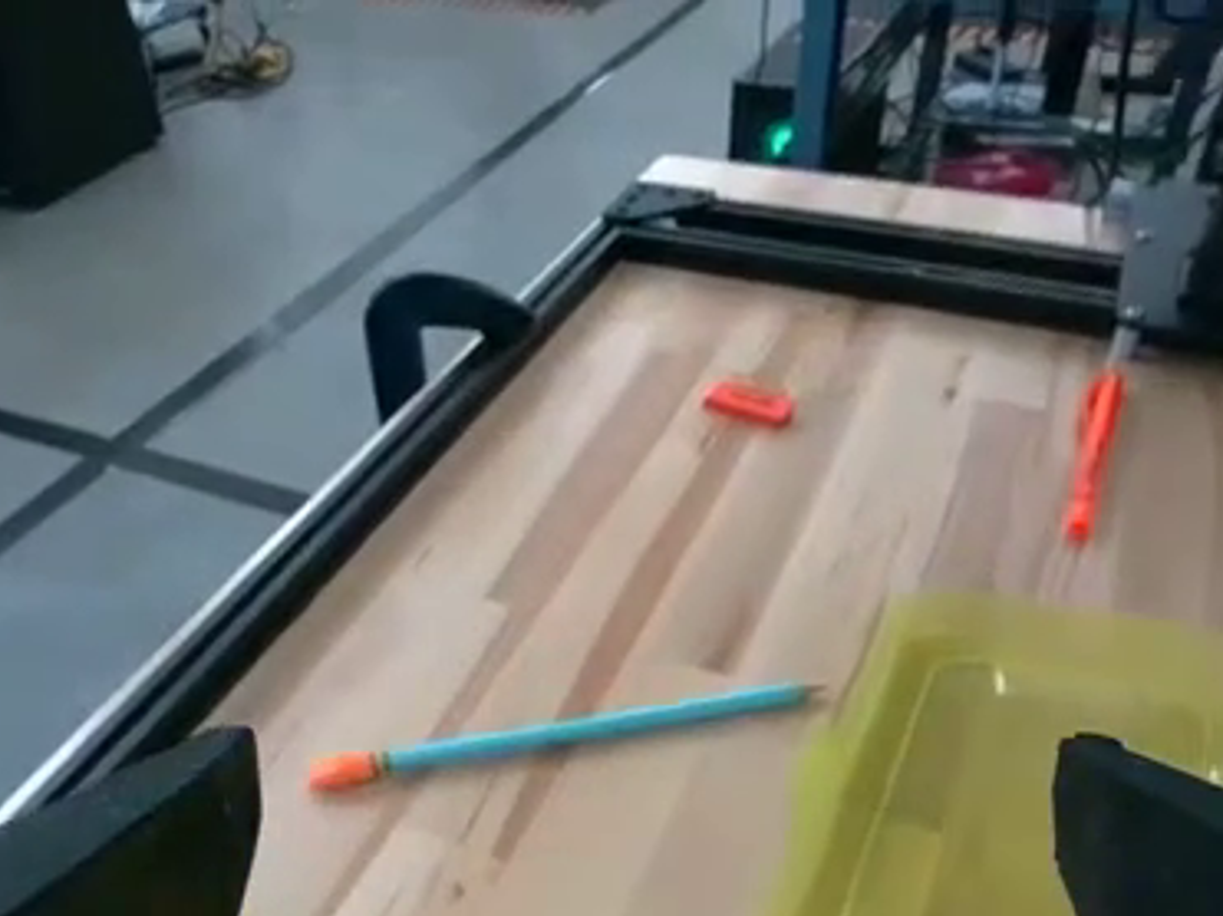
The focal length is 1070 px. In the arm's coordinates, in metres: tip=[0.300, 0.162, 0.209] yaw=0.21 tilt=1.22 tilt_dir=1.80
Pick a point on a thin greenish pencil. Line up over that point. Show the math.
Thin greenish pencil: at (558, 733)
Going straight down, the gripper lands: below the image
Gap right in the image ≈ -0.032 m
Gap up in the image ≈ 0.202 m
Image right, in the arm's axes = (cos(yaw), sin(yaw)) = (cos(0.21), sin(0.21)) = (0.978, 0.208)
Image up, in the arm's axes = (-sin(yaw), cos(yaw)) = (-0.208, 0.978)
Move = gap right × image right + gap up × image up = -0.032 × (0.978, 0.208) + 0.202 × (-0.208, 0.978) = (-0.073, 0.191) m
Goal = tip + move = (0.300, 0.162) + (-0.073, 0.191) = (0.227, 0.353) m
Distance to move = √((-0.073)² + 0.191²) = 0.204 m
Lined up already (within 0.02 m)? 0.204 ≥ 0.02, so no
